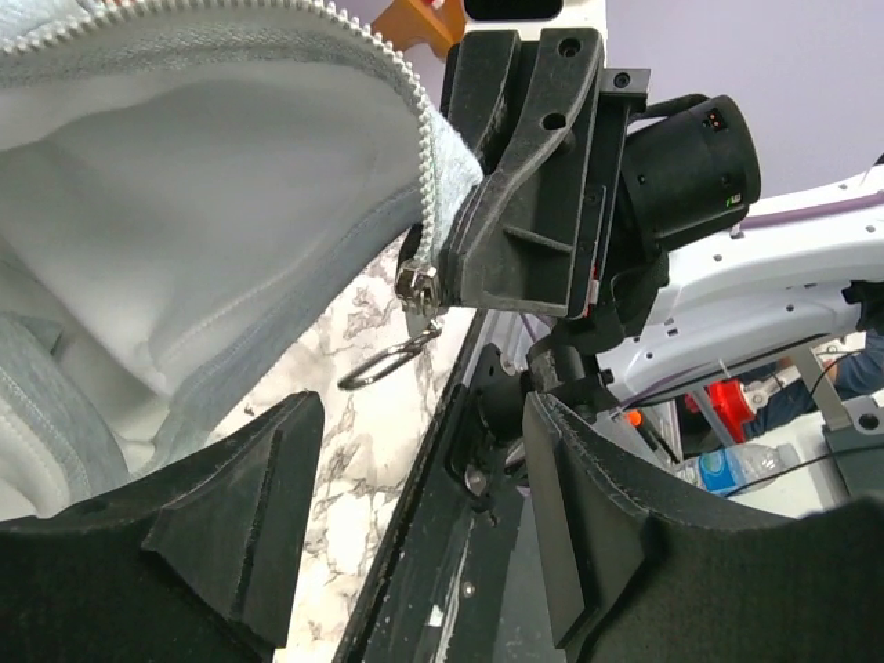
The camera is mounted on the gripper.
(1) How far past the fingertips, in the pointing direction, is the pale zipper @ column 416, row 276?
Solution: 10 mm
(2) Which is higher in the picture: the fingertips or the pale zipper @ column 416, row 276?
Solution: the pale zipper @ column 416, row 276
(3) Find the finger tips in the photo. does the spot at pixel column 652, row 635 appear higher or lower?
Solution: lower
